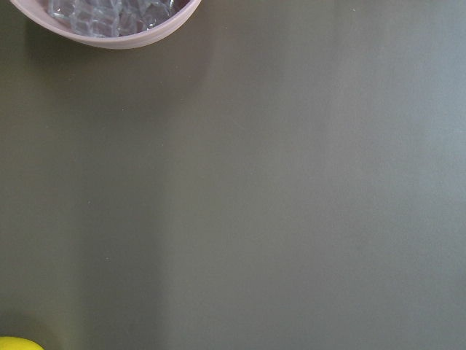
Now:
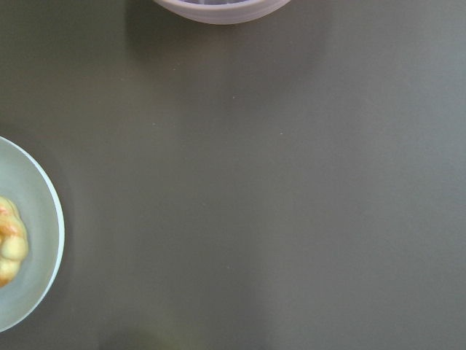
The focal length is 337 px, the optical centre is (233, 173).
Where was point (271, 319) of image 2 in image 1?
[149, 307]
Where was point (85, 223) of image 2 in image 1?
out of view
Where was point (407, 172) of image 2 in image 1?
[267, 185]
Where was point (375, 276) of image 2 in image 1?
[238, 270]
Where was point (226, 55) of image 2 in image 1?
[120, 73]
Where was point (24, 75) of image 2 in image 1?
out of view
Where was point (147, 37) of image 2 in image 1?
[47, 49]
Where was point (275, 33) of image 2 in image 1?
[165, 58]
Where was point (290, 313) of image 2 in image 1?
[166, 302]
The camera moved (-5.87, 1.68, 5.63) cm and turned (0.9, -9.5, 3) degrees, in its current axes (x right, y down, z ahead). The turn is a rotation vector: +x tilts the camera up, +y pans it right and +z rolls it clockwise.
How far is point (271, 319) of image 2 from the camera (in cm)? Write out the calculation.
Same point in image 1: (149, 307)
Lens distortion: small
Without the rotation = (149, 307) rotated by (-0.9, 9.5, -3) degrees = (213, 312)
Disparity in x = 213 − 271 = -58 px
Pixels from centre = 213 − 233 = -20 px
Depth = (focal length × move right − pixels from centre × move ahead) / disparity = (337 × (-5.87) − (-20) × 5.63) / (-58) = (-1978.19 − (-112.6)) / (-58) = -1865.59 / (-58) = 32.2 cm
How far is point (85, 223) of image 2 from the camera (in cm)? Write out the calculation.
Same point in image 1: out of view, so can't triangulate
Depth by eye ≈ 34.4 cm
